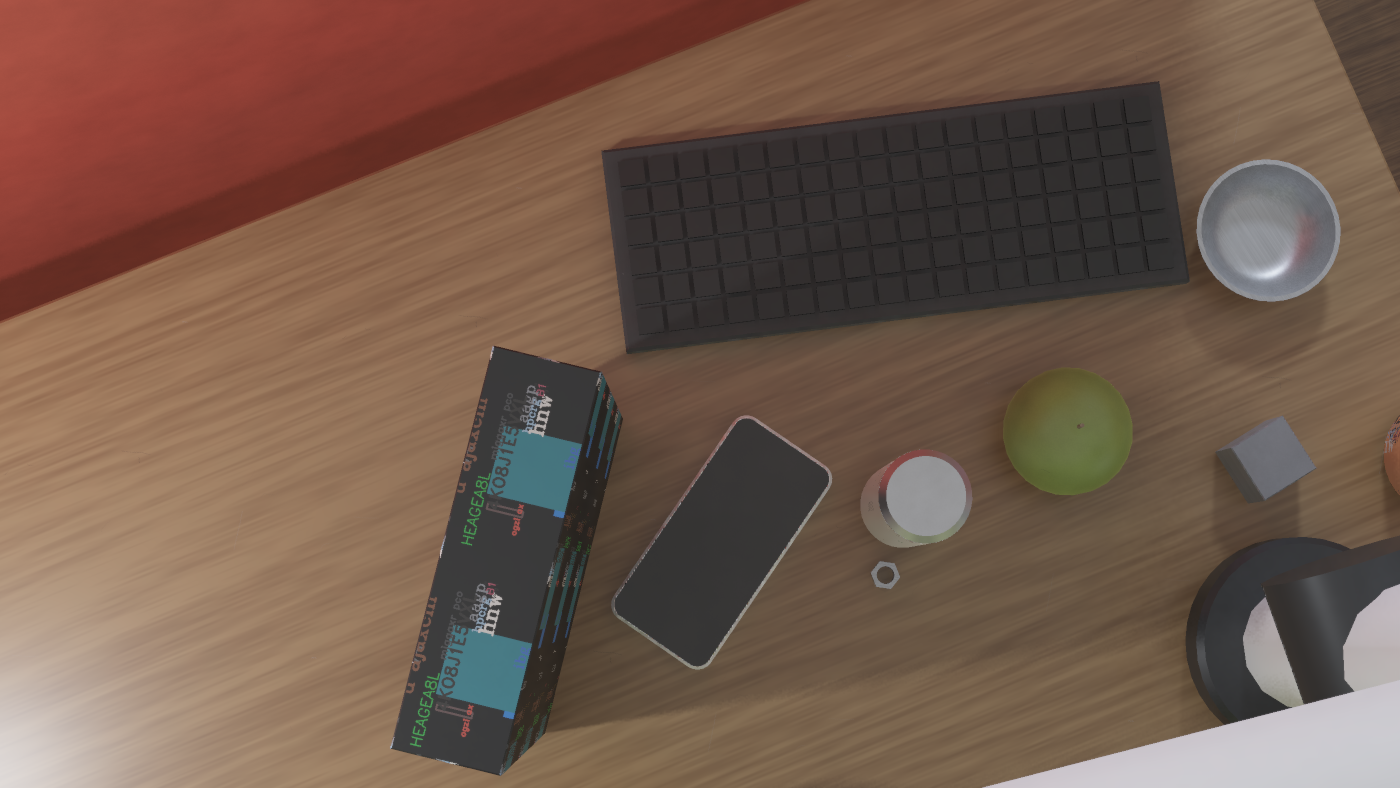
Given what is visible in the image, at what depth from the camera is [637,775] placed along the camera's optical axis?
1.225 meters

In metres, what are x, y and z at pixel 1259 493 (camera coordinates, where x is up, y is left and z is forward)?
(-0.061, -0.342, 1.206)

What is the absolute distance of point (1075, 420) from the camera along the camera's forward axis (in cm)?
117.4

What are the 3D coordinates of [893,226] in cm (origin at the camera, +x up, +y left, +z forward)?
(10.5, -12.2, 124.2)

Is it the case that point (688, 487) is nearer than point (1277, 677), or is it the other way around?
point (1277, 677)

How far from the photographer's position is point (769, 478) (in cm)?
123.5

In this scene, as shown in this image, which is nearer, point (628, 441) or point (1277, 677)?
point (1277, 677)

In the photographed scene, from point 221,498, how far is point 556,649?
25.5 cm

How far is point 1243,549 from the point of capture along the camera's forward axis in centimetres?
122.8

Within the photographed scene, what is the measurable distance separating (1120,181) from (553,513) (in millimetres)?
479

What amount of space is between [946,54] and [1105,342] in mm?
211

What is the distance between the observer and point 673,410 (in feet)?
4.092

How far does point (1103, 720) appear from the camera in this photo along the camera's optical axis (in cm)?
122.9

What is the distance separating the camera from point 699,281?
1238mm

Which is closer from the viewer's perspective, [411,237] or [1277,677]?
[1277,677]

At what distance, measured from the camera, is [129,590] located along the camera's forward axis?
123.6cm

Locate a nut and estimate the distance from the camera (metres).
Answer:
[892, 581], 1.228 metres

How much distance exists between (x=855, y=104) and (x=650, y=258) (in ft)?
0.549

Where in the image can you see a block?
(1265, 460)
